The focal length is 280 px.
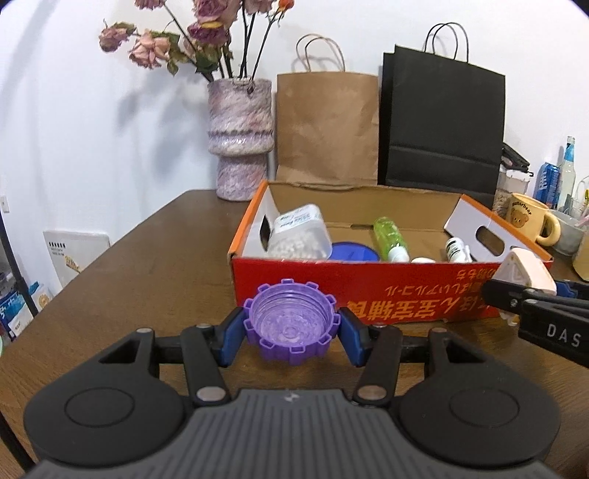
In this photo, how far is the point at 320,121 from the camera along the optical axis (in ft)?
1.642

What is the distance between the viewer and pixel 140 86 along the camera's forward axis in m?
0.543

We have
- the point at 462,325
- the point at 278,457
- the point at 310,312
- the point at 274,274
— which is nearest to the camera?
the point at 278,457

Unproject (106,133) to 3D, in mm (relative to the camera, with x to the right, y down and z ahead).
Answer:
(-530, -322, 603)

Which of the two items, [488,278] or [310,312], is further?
[488,278]

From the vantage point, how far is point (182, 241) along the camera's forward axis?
375mm

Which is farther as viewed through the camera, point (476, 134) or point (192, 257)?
point (476, 134)

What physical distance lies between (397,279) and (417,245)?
20.8cm

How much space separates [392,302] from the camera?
21.2 cm

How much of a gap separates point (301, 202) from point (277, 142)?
20.7 cm

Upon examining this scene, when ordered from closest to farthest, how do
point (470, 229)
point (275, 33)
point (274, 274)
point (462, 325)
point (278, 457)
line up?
1. point (278, 457)
2. point (274, 274)
3. point (462, 325)
4. point (470, 229)
5. point (275, 33)

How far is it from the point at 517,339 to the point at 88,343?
0.416 m

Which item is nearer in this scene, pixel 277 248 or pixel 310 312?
pixel 310 312

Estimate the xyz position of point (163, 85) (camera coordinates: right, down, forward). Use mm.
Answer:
(-322, -400, 543)

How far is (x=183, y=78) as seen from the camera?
53.5 centimetres

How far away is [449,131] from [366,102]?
0.173 meters

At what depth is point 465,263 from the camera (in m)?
0.193

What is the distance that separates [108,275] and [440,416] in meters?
0.360

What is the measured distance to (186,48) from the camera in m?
0.421

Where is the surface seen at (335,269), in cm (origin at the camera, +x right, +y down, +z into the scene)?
(3.1, 1.7, 19.6)

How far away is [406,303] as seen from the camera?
0.698 ft

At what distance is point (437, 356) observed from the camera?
2.94 inches

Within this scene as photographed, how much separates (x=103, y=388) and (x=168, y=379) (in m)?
0.143
